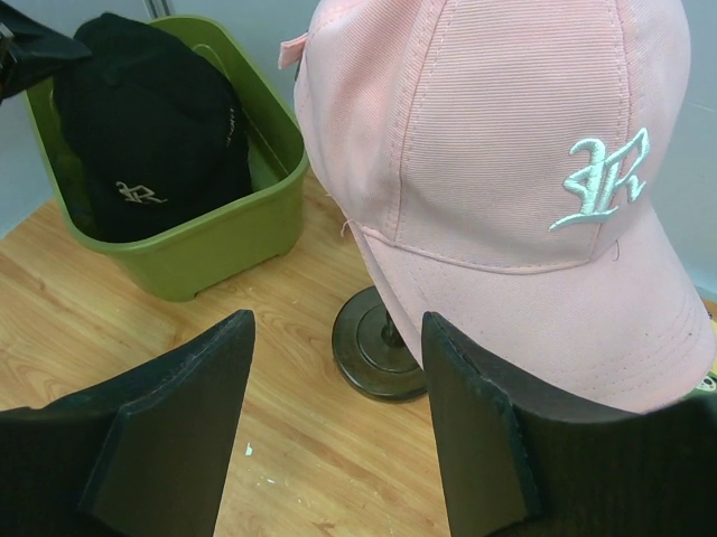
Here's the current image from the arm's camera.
If a gripper meant to grasp the rightmost of the pink hat located at x=486, y=137 or the black hat located at x=152, y=118 in the image slipped onto the other one, which did it end up grasping?
=> the black hat
If the pink hat located at x=486, y=137 were nudged toward the picture's centre line, which way would it travel, left or right?
=> left
If the camera image were mistakenly flipped horizontally, would the black hat located at x=152, y=118 appear to the left or right of the gripper?
=> right
